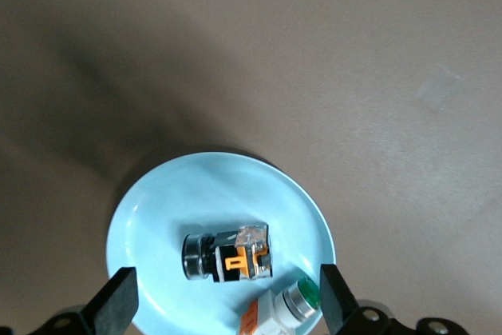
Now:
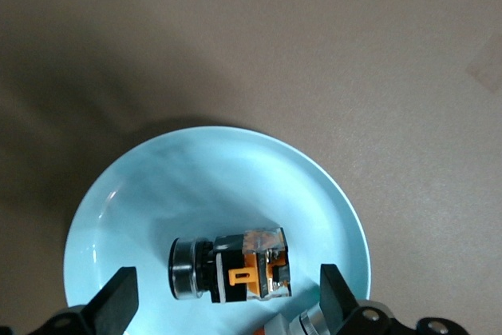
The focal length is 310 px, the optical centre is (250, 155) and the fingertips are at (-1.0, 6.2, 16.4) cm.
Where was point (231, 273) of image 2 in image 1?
[227, 261]
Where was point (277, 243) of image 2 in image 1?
[261, 238]
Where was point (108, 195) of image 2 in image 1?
[136, 204]
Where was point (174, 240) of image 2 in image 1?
[185, 236]
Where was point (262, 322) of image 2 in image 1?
[256, 296]
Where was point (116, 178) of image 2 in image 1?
[141, 191]
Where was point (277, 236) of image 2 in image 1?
[263, 232]
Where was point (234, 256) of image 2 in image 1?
[228, 249]
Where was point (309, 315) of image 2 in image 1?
[289, 291]
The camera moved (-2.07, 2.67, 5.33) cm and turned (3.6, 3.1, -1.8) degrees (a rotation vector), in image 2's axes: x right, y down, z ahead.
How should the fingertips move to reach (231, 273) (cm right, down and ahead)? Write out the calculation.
In image 1: (227, 261)
Lens distortion: small
Corrected for the turn = (227, 261) rotated by (-3.6, -3.1, 1.8) degrees = (206, 283)
Shift in x = 206 - 231 = -25 px
Pixels from centre = 206 - 250 = -44 px
Depth = (focal length × move right - pixels from centre × move ahead) / shift = (310 × (-2.07) - (-44) × 5.33) / (-25) = (-641.7 - (-234.52)) / (-25) = -407.18 / (-25) = 16.3 cm
Right of the camera = (x - centre x) × depth / focal length = (231 - 250) × 16.3 / 310 = -1.0 cm
Down from the camera = (y - centre y) × depth / focal length = (273 - 155) × 16.3 / 310 = 6.2 cm
Offset = (right, down, depth) - fingertips = (-1.0, 6.2, 16.3) - (-1.0, 6.2, 16.4) = (0.0, 0.0, -0.1) cm
Would the fingertips close on that exact spot? yes
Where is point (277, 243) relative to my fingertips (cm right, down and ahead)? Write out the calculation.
In image 1: (261, 238)
Lens distortion: small
Corrected for the turn = (261, 238) rotated by (-3.6, -3.1, 1.8) degrees = (241, 259)
Shift in x = 241 - 277 = -36 px
Pixels from centre = 241 - 250 = -9 px
Depth = (focal length × move right - pixels from centre × move ahead) / shift = (310 × (-2.07) - (-9) × 5.33) / (-36) = (-641.7 - (-47.97)) / (-36) = -593.73 / (-36) = 16.5 cm
Right of the camera = (x - centre x) × depth / focal length = (277 - 250) × 16.5 / 310 = 1.4 cm
Down from the camera = (y - centre y) × depth / focal length = (243 - 155) × 16.5 / 310 = 4.7 cm
Offset = (right, down, depth) - fingertips = (1.4, 4.7, 16.5) - (-1.0, 6.2, 16.4) = (2.4, -1.5, 0.1) cm
Would the fingertips close on that exact spot? maybe
